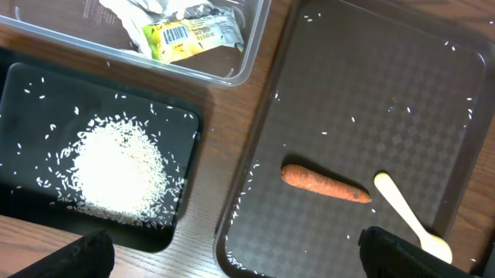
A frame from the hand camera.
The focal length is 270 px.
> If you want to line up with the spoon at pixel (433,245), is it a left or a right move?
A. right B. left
A
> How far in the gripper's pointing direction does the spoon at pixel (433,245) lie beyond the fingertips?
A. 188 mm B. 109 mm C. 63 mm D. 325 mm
A
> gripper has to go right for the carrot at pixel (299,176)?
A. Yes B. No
A
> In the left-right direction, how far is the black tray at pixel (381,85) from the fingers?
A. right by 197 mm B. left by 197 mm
A
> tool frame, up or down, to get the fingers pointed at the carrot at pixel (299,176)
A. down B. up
A
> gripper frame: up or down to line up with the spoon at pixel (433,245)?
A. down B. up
A
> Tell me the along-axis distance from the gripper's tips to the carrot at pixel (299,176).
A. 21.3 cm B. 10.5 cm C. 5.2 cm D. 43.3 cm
A
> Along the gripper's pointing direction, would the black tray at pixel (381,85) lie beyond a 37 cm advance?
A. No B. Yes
A
